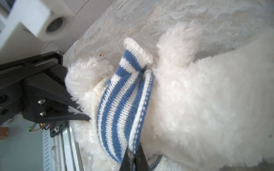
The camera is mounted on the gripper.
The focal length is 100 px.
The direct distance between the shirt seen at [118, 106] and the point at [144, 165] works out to 1.7 inches.
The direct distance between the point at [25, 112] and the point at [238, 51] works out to 8.9 inches.
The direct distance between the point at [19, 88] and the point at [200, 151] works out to 6.8 inches.
